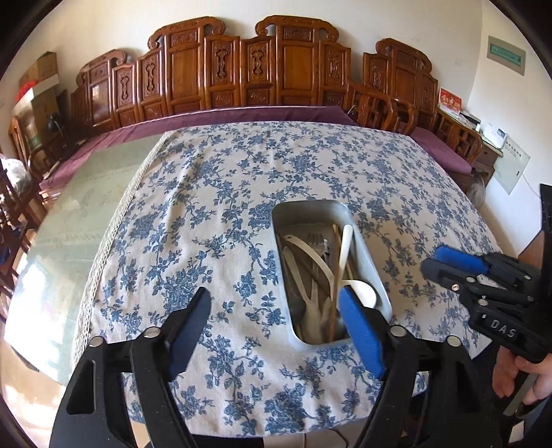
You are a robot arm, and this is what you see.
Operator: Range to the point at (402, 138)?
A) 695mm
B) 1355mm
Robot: A
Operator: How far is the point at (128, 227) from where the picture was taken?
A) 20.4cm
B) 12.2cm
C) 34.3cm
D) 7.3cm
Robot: C
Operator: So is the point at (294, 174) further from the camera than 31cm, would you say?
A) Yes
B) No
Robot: A
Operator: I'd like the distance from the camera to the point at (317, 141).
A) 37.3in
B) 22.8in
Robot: B
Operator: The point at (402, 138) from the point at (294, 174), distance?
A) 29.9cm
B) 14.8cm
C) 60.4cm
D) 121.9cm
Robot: C
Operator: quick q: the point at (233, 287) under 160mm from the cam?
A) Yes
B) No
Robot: B
